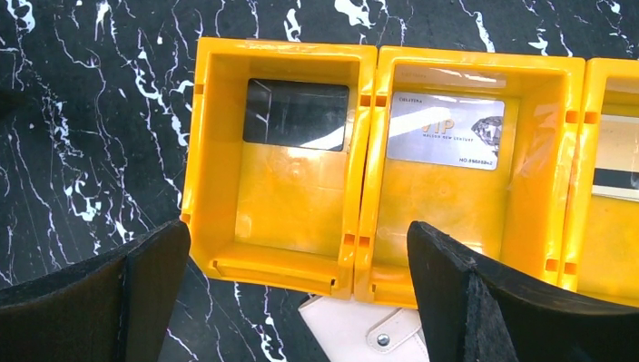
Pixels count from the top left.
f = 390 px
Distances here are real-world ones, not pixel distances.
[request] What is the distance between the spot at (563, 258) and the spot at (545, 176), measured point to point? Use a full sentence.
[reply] Between the spot at (563, 258) and the spot at (545, 176), the distance is 0.050 m.
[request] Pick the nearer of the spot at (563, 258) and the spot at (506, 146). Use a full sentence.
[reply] In the comparison between the spot at (563, 258) and the spot at (506, 146), the closer to the camera is the spot at (563, 258).
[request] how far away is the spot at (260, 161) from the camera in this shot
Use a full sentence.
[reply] The distance between the camera and the spot at (260, 161) comes out to 0.337 m.
